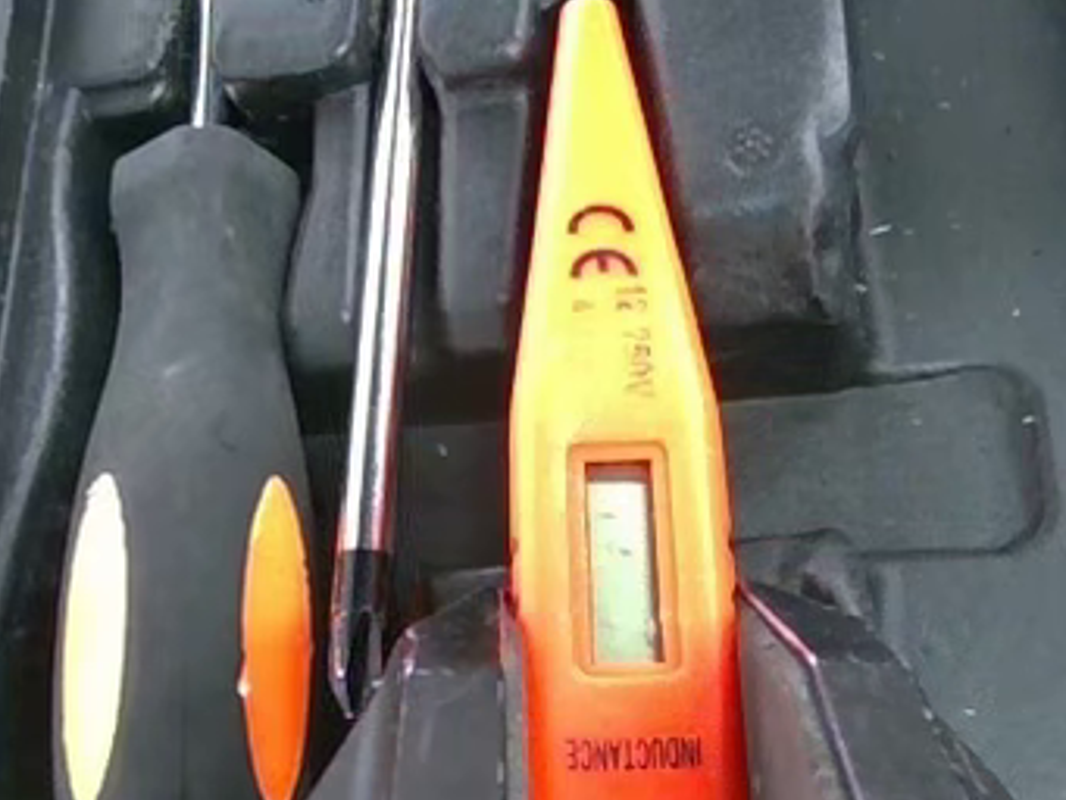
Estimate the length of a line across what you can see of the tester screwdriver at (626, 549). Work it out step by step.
Actual size: about 1.6 cm
Edge pixels: (515, 553), (731, 546)
Apparent size = sqrt((731 - 515)^2 + (553 - 546)^2) = 216 px
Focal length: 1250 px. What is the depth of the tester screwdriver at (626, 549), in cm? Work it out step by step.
Distance from the camera = focal length * actual size / apparent size = 1250 * 1.6 / 216 = 9.3 cm
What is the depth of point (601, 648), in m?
0.090
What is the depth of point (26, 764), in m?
0.116
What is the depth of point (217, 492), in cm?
11.4
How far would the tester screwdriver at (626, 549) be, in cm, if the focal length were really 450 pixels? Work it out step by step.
Distance from the camera = focal length * actual size / apparent size = 450 * 1.6 / 216 = 3.3 cm
